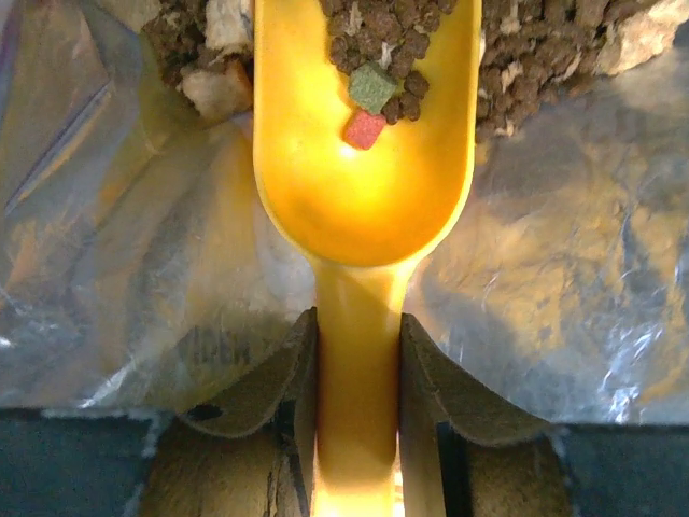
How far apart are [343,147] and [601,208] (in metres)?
0.113

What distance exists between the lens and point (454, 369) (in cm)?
9.4

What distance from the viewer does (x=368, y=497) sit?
0.378ft

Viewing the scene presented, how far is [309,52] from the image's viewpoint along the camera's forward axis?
0.127 metres

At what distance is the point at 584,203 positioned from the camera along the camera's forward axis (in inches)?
7.13

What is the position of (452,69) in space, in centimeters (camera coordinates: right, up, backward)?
(2.8, 5.0, -12.1)

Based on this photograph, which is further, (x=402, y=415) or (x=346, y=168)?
(x=346, y=168)

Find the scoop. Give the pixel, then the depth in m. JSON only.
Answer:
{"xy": [363, 194], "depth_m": 0.136}

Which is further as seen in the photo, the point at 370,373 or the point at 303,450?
the point at 370,373

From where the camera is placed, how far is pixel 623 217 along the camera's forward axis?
18.0 centimetres

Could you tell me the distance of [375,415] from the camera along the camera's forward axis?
11.6 cm

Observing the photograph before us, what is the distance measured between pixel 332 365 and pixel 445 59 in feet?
0.280

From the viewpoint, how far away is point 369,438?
0.380 ft

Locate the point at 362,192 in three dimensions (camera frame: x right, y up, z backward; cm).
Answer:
(0.5, 1.9, -13.6)

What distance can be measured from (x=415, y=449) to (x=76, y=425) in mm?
66

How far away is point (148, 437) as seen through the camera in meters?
0.033

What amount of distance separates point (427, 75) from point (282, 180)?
0.049 metres
